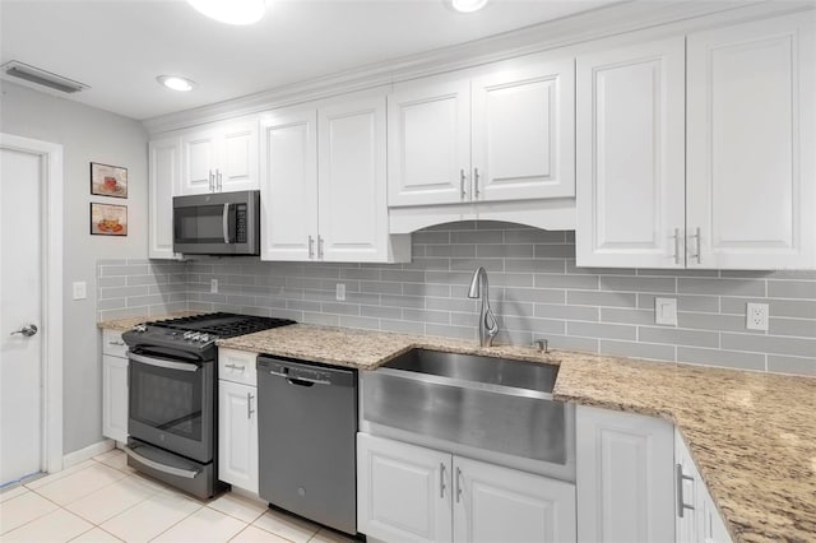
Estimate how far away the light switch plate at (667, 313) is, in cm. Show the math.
Endpoints: (666, 297), (666, 325)
True span ≈ 13.0 cm
Apparent span = 325 − 297 = 28 px
Focal length ≈ 390 px
Distance from the camera = focal length × true span ÷ apparent span = 390 × 13.0 ÷ 28 = 181.1 cm
